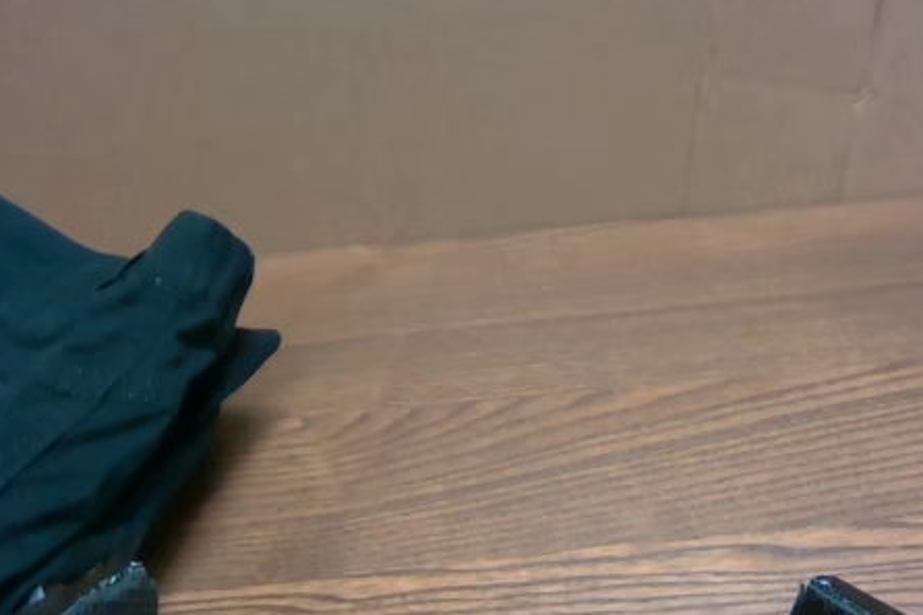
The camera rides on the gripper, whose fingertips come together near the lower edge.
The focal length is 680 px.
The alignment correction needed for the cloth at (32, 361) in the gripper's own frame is 18.5 cm left and 5.0 cm down.
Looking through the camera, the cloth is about 27.7 cm away.
